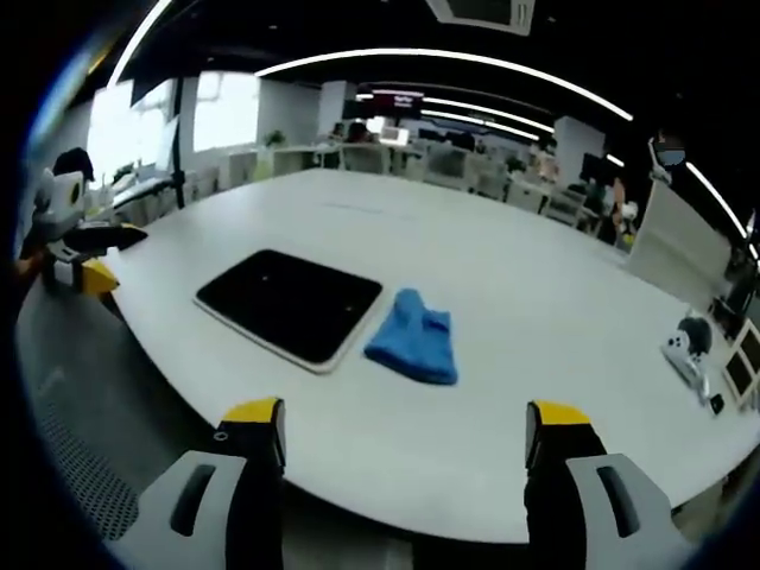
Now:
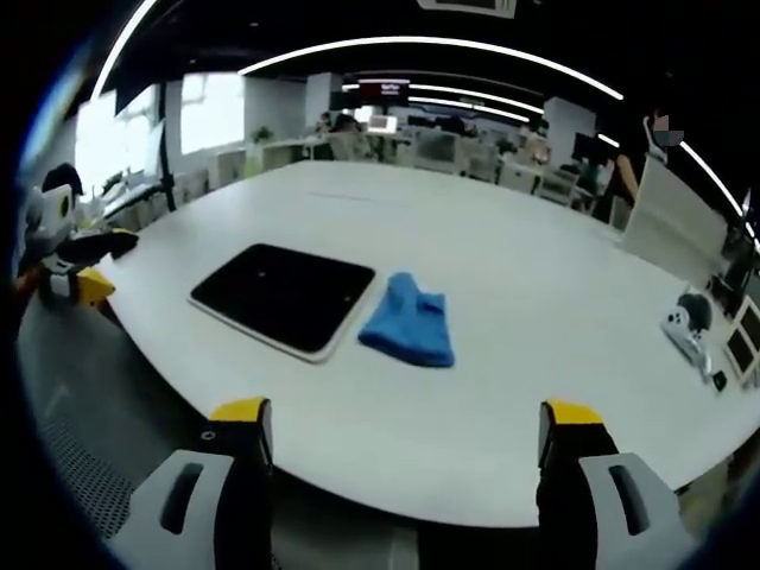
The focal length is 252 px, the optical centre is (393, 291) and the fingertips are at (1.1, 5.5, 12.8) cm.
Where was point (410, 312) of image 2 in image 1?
[415, 328]
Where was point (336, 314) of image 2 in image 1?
[343, 326]
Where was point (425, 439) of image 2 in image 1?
[425, 454]
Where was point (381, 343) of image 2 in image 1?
[386, 358]
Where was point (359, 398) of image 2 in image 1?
[362, 411]
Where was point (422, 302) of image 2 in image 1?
[427, 319]
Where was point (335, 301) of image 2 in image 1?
[338, 310]
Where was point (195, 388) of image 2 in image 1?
[197, 391]
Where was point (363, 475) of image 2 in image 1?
[363, 487]
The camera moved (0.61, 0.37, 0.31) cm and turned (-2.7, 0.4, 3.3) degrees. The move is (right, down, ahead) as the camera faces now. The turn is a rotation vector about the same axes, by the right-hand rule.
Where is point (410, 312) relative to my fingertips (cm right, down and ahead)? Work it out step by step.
Same point in image 1: (415, 328)
Lens distortion: small
With the camera's turn undone = (415, 328) rotated by (2.7, -0.4, -3.3) degrees = (415, 315)
Disparity in x = 415 - 410 = 5 px, too small to triangulate
Depth ≈ 25.0 cm
Right of the camera = (x - centre x) * depth / focal length = (410 - 393) * 25.0 / 252 = 1.7 cm
Down from the camera = (y - centre y) * depth / focal length = (312 - 291) * 25.0 / 252 = 2.1 cm
Offset = (right, down, depth) - fingertips = (1.7, 2.1, 25.0) - (1.1, 5.5, 12.8) = (0.6, -3.4, 12.2) cm
If I closed now, would that point be between the fingertips? no
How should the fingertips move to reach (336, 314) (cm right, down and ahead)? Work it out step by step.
Same point in image 1: (343, 326)
Lens distortion: small
With the camera's turn undone = (343, 326) rotated by (2.7, -0.4, -3.3) degrees = (343, 317)
Disparity in x = 343 - 336 = 7 px, too small to triangulate
Depth ≈ 26.2 cm
Right of the camera = (x - centre x) * depth / focal length = (336 - 393) * 26.2 / 252 = -5.9 cm
Down from the camera = (y - centre y) * depth / focal length = (314 - 291) * 26.2 / 252 = 2.4 cm
Offset = (right, down, depth) - fingertips = (-5.9, 2.4, 26.2) - (1.1, 5.5, 12.8) = (-7.0, -3.1, 13.4) cm
If I closed now, would that point be between the fingertips? no
